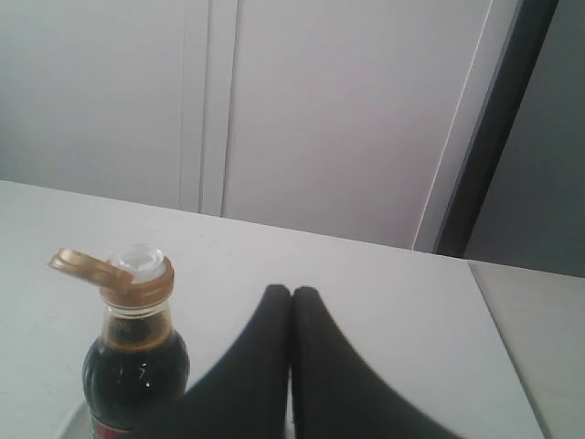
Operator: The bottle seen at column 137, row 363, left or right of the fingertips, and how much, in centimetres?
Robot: Left 8.8 cm.
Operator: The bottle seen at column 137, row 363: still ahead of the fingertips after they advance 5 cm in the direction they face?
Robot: Yes.
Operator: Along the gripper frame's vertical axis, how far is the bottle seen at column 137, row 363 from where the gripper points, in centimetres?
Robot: Down 11.1 cm.
